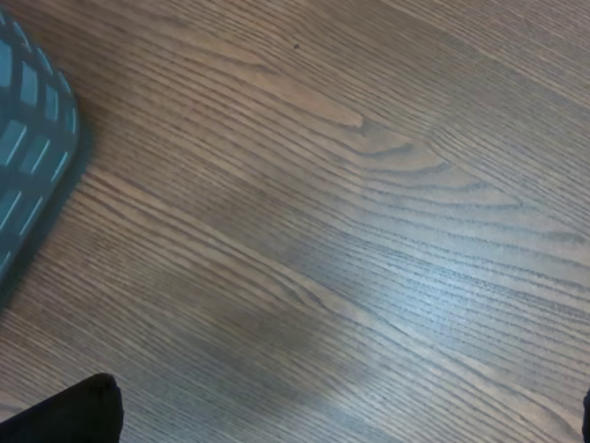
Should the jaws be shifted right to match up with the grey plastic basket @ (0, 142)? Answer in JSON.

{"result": false}

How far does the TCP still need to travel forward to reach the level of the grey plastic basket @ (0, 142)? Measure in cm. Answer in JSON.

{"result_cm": 13.1}

